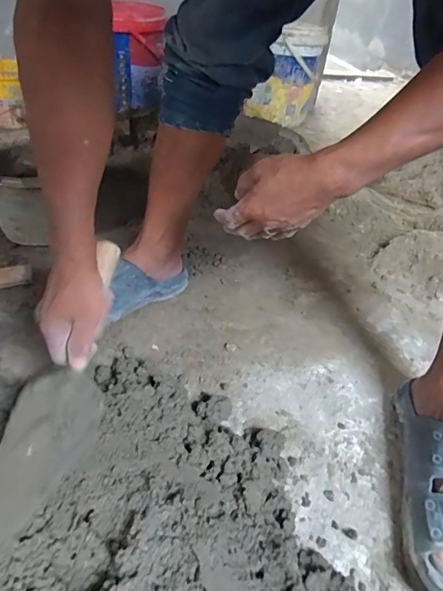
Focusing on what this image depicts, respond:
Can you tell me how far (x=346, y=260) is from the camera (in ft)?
2.857

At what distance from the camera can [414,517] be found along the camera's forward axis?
45.1 centimetres

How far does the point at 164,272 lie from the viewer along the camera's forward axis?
2.227 feet

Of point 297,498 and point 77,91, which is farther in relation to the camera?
point 297,498

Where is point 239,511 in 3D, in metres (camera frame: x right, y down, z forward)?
(0.017, 0.208, 0.427)

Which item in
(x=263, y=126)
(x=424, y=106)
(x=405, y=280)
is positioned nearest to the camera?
(x=424, y=106)

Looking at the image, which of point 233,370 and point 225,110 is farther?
point 233,370

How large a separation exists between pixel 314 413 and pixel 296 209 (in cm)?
30.4

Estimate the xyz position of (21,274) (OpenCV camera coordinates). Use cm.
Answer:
(-34.1, -4.1, 67.1)

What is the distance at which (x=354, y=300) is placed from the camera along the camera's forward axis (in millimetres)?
771

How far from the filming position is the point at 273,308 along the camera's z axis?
0.720 meters

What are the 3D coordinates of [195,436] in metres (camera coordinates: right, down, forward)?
(-0.031, 0.158, 0.488)

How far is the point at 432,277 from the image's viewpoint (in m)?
0.831

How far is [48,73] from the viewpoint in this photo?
306 millimetres

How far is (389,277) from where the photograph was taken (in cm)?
82.3

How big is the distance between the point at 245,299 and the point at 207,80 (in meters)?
0.382

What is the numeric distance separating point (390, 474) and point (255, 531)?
203 mm

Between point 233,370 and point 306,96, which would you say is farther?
point 306,96

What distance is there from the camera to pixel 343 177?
35.0 cm

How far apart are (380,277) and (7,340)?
68.3 cm

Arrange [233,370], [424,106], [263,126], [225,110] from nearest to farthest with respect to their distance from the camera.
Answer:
[424,106] < [225,110] < [233,370] < [263,126]

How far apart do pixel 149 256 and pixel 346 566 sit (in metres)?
0.454

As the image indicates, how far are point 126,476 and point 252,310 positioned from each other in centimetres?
35.1
